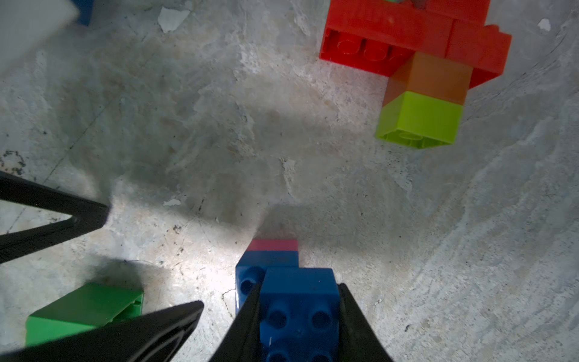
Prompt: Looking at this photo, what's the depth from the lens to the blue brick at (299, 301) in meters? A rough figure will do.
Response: 0.08

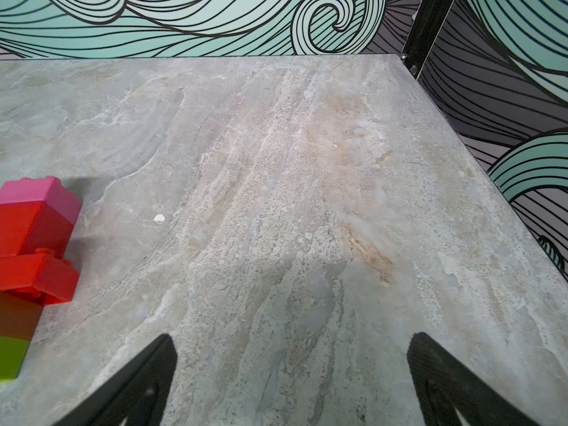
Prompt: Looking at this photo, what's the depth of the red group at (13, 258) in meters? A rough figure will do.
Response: 0.14

